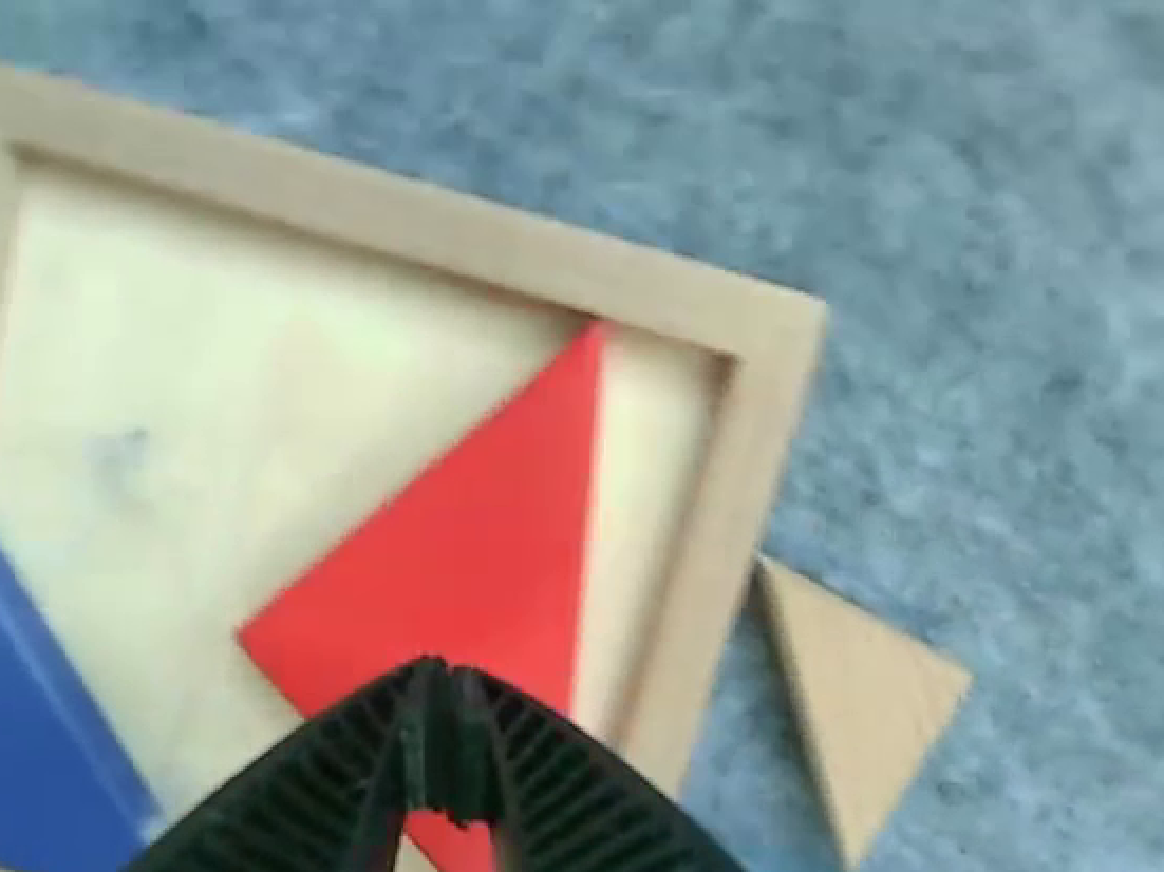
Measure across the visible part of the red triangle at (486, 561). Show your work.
True span ≈ 3.4 cm
Edges: (417, 480), (574, 663)
Span in the image = √((574 - 417)² + (663 - 480)²) = 241 px
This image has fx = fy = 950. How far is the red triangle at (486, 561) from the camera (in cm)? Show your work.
Distance from the camera = focal length · true span / span in the image = 950 · 3.4 / 241 = 13.4 cm
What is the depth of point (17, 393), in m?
0.138
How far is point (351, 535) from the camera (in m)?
0.132
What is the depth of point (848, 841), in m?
0.135
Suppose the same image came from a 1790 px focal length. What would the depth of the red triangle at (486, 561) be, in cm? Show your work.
Distance from the camera = focal length · true span / span in the image = 1790 · 3.4 / 241 = 25.3 cm
